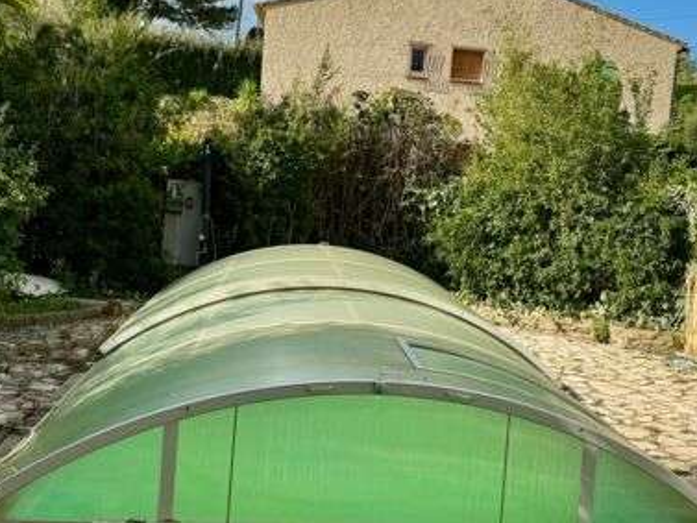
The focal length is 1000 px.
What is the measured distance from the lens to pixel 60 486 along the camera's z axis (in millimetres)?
4967

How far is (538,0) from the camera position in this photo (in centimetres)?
2400

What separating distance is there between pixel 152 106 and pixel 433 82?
38.0ft

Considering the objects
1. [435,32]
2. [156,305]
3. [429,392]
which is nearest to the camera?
[429,392]

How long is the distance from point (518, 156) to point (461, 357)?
30.8 ft

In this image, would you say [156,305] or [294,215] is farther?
[294,215]

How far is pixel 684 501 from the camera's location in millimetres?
5170

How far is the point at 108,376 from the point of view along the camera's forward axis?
20.5 ft

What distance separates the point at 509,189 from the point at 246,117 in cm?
411

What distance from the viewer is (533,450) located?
506 cm

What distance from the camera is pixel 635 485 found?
5107 millimetres

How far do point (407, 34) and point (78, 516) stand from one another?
66.2 ft

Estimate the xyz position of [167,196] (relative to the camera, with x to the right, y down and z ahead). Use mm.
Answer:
(-2580, -929, 14483)

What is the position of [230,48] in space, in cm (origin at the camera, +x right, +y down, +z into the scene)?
(-319, -577, 2731)

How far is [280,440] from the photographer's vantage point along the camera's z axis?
4933 mm

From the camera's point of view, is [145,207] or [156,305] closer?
[156,305]

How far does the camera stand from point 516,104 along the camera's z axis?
14737 millimetres

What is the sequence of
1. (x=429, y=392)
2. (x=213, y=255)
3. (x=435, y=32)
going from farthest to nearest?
(x=435, y=32) > (x=213, y=255) > (x=429, y=392)

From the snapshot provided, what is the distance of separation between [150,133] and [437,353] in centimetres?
900

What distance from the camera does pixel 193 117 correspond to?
53.2 feet

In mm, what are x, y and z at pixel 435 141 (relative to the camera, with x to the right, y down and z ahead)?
(1382, -1905, 15796)

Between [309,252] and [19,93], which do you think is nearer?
[309,252]

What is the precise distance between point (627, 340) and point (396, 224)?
4432 millimetres
